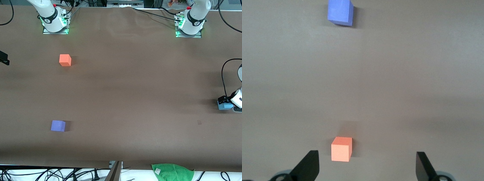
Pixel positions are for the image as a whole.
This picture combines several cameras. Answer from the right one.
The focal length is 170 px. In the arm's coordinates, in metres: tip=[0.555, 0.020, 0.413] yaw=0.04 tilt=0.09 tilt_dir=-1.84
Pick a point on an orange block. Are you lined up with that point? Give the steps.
Orange block: pixel (341, 149)
Going straight down, the gripper lands at: (378, 87)
Error right in the picture ≈ -0.130 m
Error up in the picture ≈ -0.201 m
Picture right, in the arm's axes = (cos(yaw), sin(yaw)) = (cos(0.04), sin(0.04)) = (0.999, 0.040)
Picture up, in the arm's axes = (-sin(yaw), cos(yaw)) = (-0.040, 0.999)
Move = error right × picture right + error up × picture up = -0.130 × (0.999, 0.040) + (-0.201) × (-0.040, 0.999) = (-0.122, -0.206) m
Goal = tip + move = (0.555, 0.020) + (-0.122, -0.206) = (0.433, -0.186) m
Distance to move = √((-0.122)² + (-0.206)²) = 0.239 m
Lined up (within 0.02 m)? 0.239 ≥ 0.02, so no
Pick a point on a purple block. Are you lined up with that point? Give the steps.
Purple block: pixel (339, 10)
Going straight down, the gripper lands at: (378, 87)
Error right in the picture ≈ -0.105 m
Error up in the picture ≈ 0.233 m
Picture right, in the arm's axes = (cos(yaw), sin(yaw)) = (cos(0.04), sin(0.04)) = (0.999, 0.040)
Picture up, in the arm's axes = (-sin(yaw), cos(yaw)) = (-0.040, 0.999)
Move = error right × picture right + error up × picture up = -0.105 × (0.999, 0.040) + 0.233 × (-0.040, 0.999) = (-0.114, 0.229) m
Goal = tip + move = (0.555, 0.020) + (-0.114, 0.229) = (0.441, 0.249) m
Distance to move = √((-0.114)² + 0.229²) = 0.256 m
Lined up (within 0.02 m)? 0.256 ≥ 0.02, so no
